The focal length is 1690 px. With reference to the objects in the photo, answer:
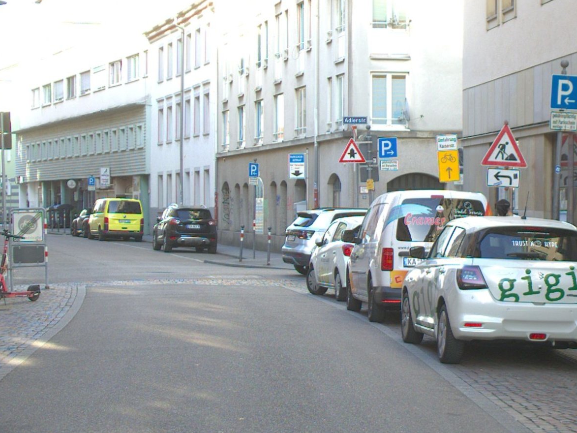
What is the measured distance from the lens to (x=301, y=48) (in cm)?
5461

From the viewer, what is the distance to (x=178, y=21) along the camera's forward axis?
7744 centimetres

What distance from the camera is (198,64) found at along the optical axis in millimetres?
74562

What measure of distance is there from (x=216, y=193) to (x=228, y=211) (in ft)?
15.5

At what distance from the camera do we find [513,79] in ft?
103

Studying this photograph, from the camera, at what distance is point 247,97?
212ft

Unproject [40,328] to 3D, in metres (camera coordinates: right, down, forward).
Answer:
(-3.19, 1.43, 21.70)

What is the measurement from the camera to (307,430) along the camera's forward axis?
38.0 ft

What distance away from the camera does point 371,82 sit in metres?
46.1

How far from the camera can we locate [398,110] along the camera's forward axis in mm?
46387

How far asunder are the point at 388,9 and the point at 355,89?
269cm

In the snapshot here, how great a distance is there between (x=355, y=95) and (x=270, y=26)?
1260cm

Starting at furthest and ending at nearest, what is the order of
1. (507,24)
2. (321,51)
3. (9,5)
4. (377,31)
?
(321,51) > (377,31) > (507,24) > (9,5)

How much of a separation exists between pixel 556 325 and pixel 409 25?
3063cm

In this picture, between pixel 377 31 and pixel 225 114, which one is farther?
pixel 225 114

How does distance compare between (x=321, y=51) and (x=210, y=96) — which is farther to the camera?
(x=210, y=96)

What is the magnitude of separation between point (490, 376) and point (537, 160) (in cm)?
1369

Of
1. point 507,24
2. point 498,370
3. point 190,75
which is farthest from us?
point 190,75

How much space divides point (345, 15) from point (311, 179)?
641 centimetres

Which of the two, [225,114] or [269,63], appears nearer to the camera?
[269,63]

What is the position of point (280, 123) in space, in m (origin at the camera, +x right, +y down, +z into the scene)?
(-0.28, -3.15, 57.78)

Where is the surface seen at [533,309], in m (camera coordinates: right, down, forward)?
(2.38, 0.89, 16.32)

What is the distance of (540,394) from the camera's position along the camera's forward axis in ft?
48.0
